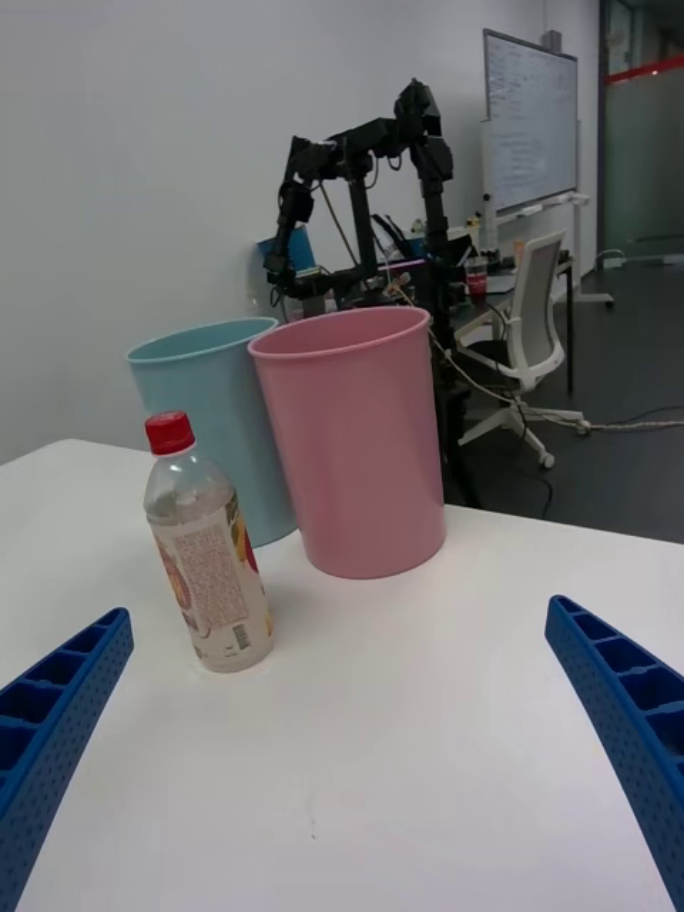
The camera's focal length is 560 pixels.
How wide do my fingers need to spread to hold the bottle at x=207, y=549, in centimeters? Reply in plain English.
About 6.6 cm.
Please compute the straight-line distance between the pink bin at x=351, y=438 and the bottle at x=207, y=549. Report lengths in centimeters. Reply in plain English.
That's roughly 14.7 cm.
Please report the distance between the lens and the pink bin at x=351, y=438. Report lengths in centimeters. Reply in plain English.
46.4 cm or so.
